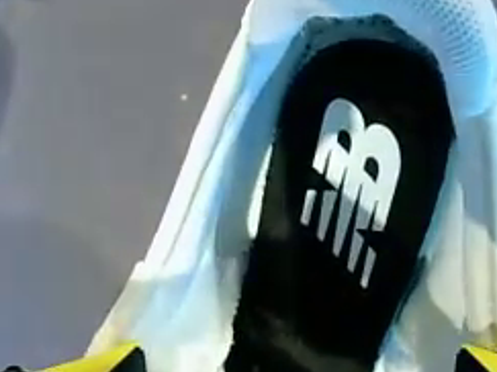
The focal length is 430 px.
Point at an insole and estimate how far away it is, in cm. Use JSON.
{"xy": [363, 137], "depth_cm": 13.2}
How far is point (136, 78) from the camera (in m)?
0.181
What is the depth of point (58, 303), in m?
0.204
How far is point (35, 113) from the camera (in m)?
0.188
